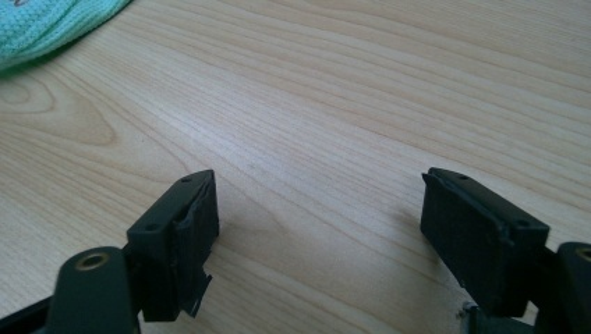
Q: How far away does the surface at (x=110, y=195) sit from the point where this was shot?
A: About 11.3 centimetres
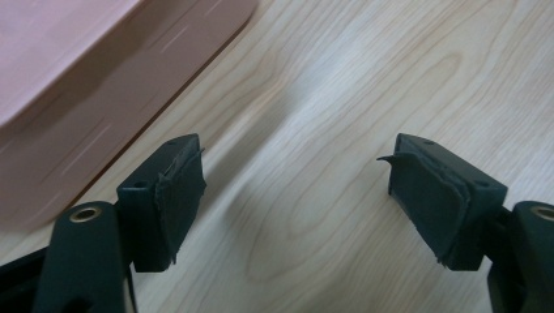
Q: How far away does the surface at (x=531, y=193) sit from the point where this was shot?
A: About 10.0 centimetres
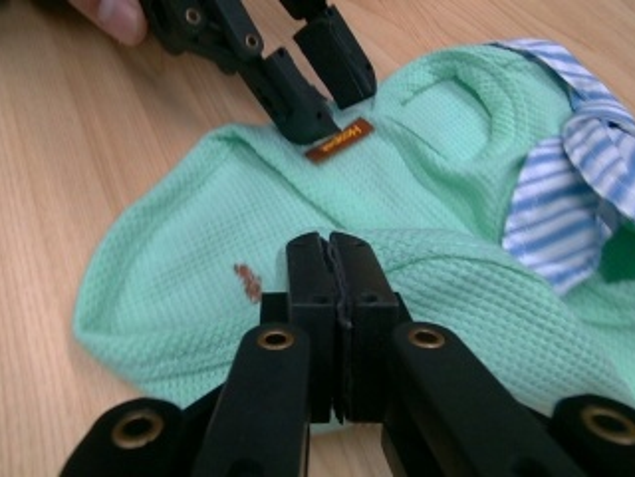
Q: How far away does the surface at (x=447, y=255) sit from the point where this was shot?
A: About 11.7 centimetres
